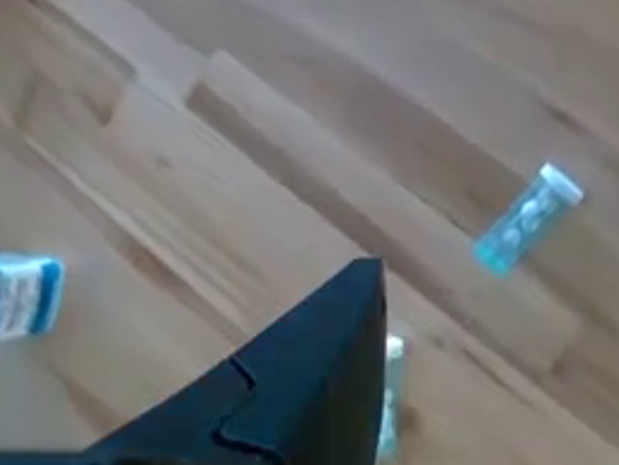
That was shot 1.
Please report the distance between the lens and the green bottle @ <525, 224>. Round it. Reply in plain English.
Estimated at 42 cm.
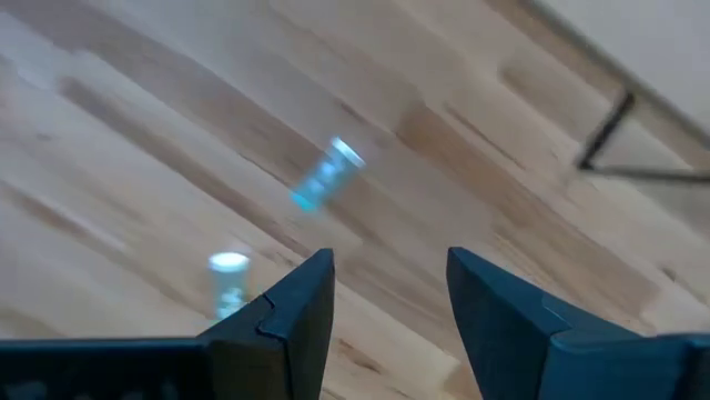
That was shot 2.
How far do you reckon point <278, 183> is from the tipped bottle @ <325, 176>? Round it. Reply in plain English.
They're about 4 cm apart.
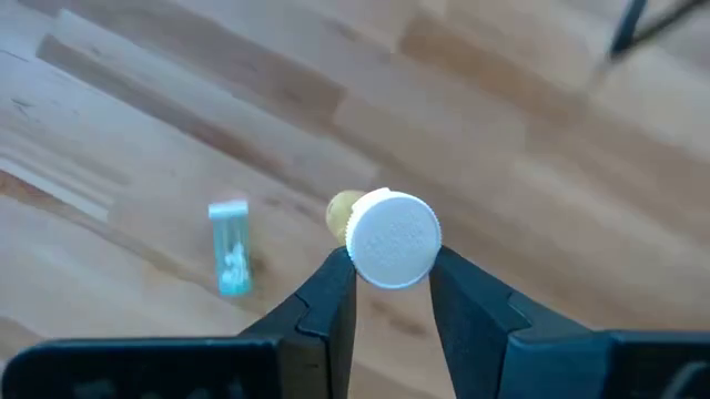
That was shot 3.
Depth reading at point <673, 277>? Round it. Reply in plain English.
About 27 cm.
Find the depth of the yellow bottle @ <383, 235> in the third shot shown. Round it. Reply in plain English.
It's about 10 cm away.
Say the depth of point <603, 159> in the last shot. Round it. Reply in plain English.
28 cm from the camera.
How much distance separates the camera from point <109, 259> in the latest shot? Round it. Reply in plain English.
Looks like 27 cm.
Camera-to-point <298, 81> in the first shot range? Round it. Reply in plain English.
I'd estimate 47 cm.
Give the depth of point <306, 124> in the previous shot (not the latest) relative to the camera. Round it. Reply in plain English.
Around 30 cm.
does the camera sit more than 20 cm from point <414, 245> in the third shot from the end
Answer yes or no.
Yes.
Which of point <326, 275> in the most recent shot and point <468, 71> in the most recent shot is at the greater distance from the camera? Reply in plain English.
That would be point <468, 71> in the most recent shot.
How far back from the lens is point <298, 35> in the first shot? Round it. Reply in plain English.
Around 47 cm.
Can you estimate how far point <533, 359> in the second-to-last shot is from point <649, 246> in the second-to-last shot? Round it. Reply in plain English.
Approximately 36 cm.
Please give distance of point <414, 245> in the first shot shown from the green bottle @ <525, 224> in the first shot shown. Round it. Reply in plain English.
Estimated: 7 cm.
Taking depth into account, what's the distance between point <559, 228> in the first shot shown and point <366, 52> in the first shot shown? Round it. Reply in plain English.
Around 15 cm.
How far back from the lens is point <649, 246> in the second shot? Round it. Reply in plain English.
Depth: 33 cm.
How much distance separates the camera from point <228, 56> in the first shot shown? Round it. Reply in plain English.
The depth is 49 cm.
